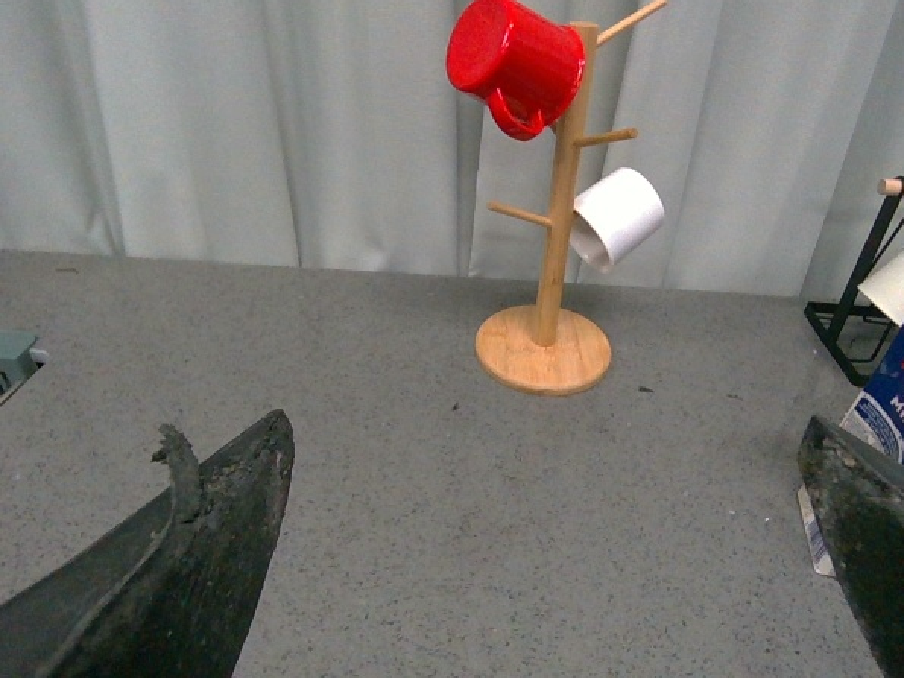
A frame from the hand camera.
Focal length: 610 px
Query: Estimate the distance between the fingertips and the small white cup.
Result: 0.423 m
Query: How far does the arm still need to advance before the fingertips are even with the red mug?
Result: 0.329 m
